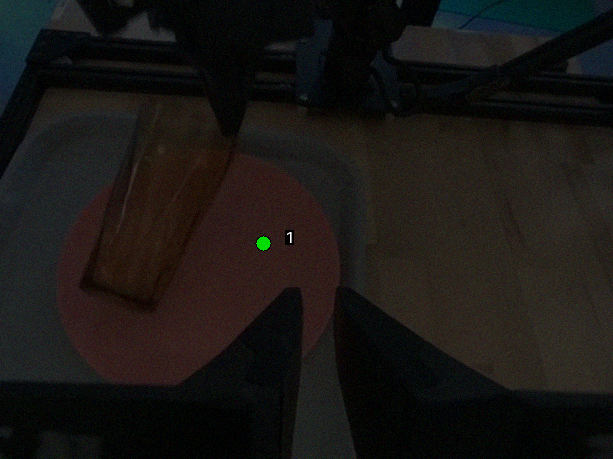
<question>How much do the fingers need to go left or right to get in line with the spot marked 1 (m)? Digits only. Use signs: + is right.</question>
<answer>-0.025</answer>
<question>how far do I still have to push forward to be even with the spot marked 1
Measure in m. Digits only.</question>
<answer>0.276</answer>
